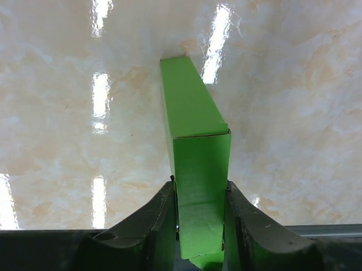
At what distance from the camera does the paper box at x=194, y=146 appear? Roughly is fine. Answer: 11 cm
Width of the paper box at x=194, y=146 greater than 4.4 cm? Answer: no
